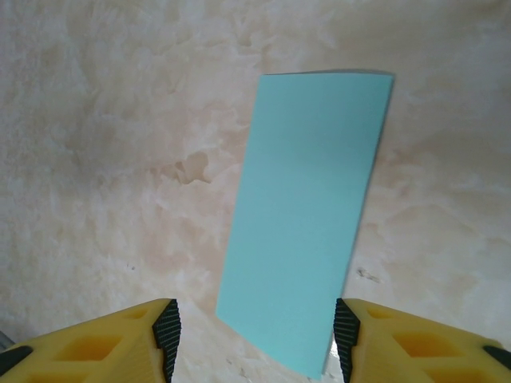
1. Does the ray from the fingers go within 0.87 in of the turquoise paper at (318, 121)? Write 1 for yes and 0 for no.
0
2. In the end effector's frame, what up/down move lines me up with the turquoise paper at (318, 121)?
up: 1.0 in
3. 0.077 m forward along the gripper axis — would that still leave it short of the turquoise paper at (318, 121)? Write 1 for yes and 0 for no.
1
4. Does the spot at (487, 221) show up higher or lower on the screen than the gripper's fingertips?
higher
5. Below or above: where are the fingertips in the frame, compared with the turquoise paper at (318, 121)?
below
